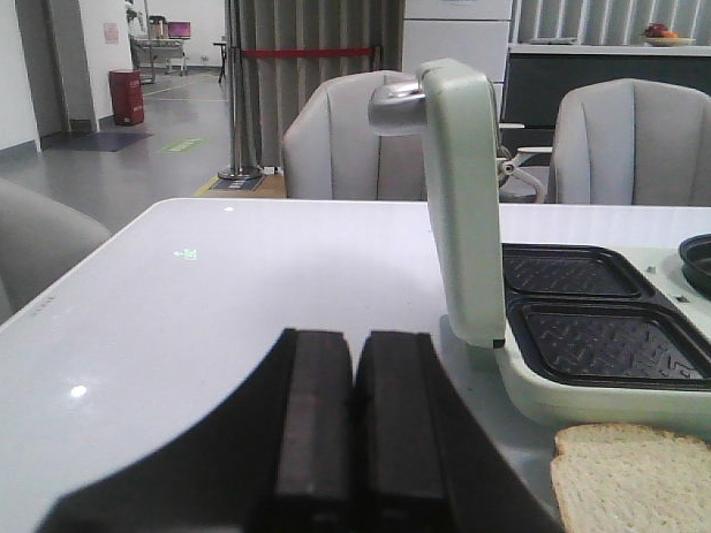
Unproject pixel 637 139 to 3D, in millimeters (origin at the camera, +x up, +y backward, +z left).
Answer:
(304, -1352, -677)

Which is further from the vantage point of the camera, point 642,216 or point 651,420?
point 642,216

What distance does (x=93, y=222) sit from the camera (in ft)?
2.512

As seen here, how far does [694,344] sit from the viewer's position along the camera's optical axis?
1.327 feet

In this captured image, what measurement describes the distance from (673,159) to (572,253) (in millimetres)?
953

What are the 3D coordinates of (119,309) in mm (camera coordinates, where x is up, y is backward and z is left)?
(-42, -571, 236)

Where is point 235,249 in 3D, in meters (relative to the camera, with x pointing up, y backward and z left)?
(0.022, -0.721, 0.153)

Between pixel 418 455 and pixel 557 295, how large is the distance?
1.409 feet

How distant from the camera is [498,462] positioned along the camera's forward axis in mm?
80

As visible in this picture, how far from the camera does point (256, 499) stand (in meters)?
0.069

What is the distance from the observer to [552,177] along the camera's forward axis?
1.269 m

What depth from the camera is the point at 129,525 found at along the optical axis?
0.062 m

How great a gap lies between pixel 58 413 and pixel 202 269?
266 mm

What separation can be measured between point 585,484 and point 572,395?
0.056 meters

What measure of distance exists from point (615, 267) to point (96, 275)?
0.547 metres

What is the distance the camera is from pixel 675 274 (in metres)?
0.511

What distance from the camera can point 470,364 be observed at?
471 millimetres

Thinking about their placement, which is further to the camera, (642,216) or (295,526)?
(642,216)

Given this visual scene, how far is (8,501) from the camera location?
1.129ft

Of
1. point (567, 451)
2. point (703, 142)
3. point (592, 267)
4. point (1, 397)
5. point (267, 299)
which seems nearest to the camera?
point (567, 451)

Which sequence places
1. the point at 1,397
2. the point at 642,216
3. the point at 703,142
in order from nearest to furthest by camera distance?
1. the point at 1,397
2. the point at 642,216
3. the point at 703,142

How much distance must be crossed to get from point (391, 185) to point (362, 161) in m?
0.099

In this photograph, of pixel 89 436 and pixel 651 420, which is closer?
pixel 651 420
